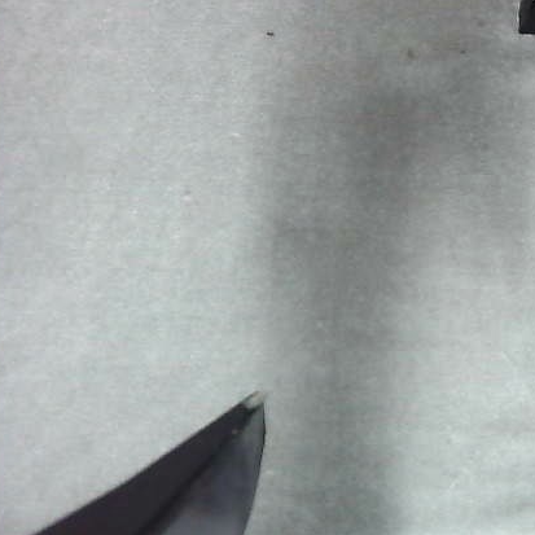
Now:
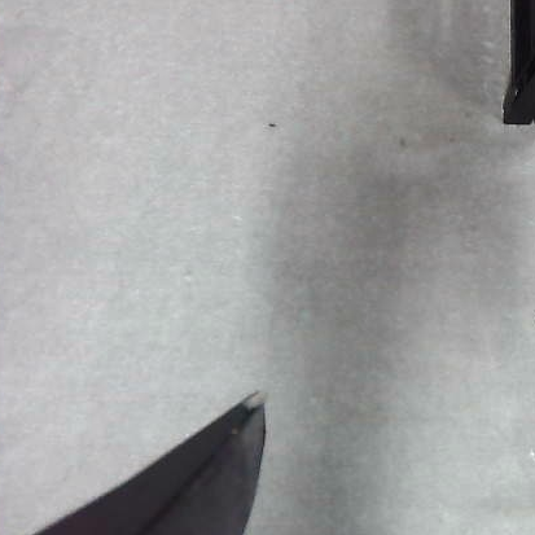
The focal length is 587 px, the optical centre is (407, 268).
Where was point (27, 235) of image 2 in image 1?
[17, 152]
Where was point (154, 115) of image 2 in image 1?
[145, 23]
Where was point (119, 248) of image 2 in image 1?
[114, 166]
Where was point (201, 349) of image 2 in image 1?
[203, 271]
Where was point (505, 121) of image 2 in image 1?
[521, 30]
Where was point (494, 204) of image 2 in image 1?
[507, 121]
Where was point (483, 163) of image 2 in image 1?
[496, 77]
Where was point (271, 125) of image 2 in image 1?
[269, 33]
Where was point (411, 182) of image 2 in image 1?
[419, 97]
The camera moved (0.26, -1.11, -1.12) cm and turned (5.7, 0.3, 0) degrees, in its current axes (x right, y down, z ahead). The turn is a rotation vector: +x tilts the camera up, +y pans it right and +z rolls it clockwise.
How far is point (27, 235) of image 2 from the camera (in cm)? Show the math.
Same point in image 1: (17, 152)
Lens distortion: small
Without the rotation = (17, 152) rotated by (-5.7, -0.3, 0) degrees = (18, 211)
Disparity in y = 211 − 235 = -24 px
Pixels from centre = 211 − 268 = -57 px
Depth = (focal length × move down − pixels from centre × move ahead) ÷ disparity = (587 × (-1.11) − (-57) × (-1.12)) ÷ (-24) = (-651.57 − 63.84) ÷ (-24) = -715.41 ÷ (-24) = 29.8 cm
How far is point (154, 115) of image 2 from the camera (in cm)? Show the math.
Same point in image 1: (145, 23)
Lens distortion: small
Without the rotation = (145, 23) rotated by (-5.7, -0.3, 0) degrees = (151, 89)
Disparity in y = 89 − 115 = -26 px
Pixels from centre = 89 − 268 = -179 px
Depth = (focal length × move down − pixels from centre × move ahead) ÷ disparity = (587 × (-1.11) − (-179) × (-1.12)) ÷ (-26) = (-651.57 − 200.48) ÷ (-26) = -852.05 ÷ (-26) = 32.8 cm
